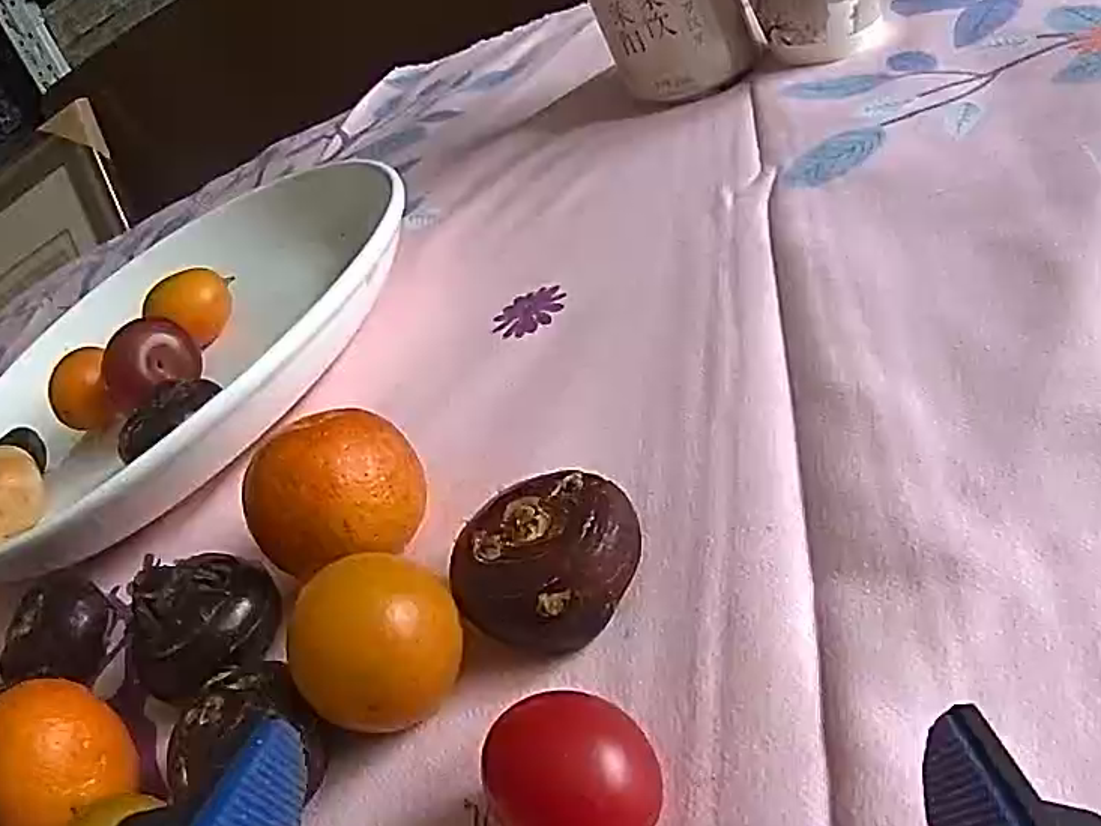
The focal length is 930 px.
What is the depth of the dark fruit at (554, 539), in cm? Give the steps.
Real size ~ 3.9 cm
Opposite edges: (500, 640), (591, 474)
Size in pixels = sqrt((591 - 500)**2 + (640 - 474)**2) = 189 px
Depth = focal length * real size / size in pixels = 930 * 3.9 / 189 = 19.2 cm
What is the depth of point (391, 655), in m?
0.17
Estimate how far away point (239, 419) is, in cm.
26.5
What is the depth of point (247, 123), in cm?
111.5
